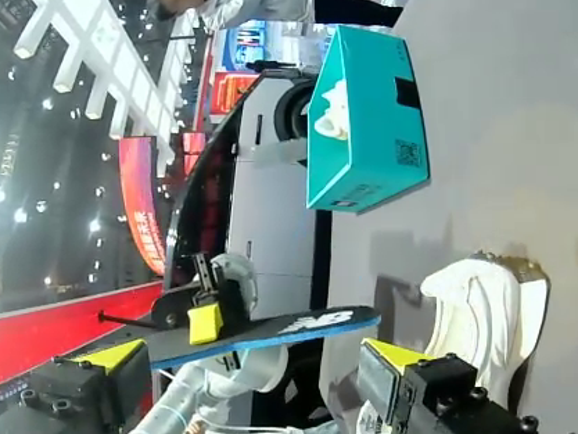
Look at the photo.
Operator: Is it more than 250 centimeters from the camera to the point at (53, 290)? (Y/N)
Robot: Y
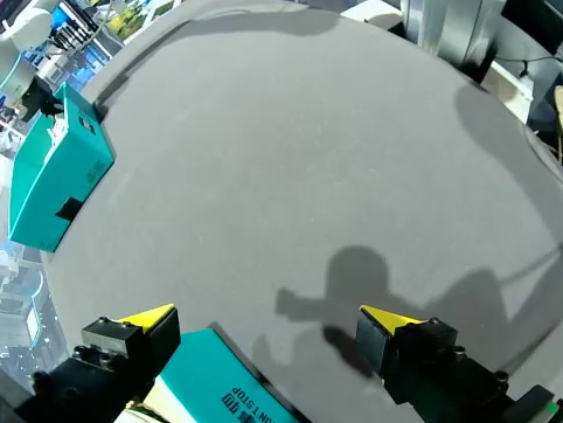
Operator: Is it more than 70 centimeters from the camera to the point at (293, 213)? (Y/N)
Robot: N
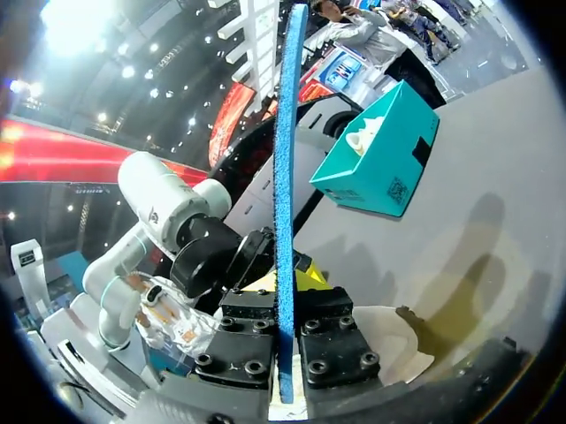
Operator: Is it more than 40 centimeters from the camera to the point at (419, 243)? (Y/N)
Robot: N
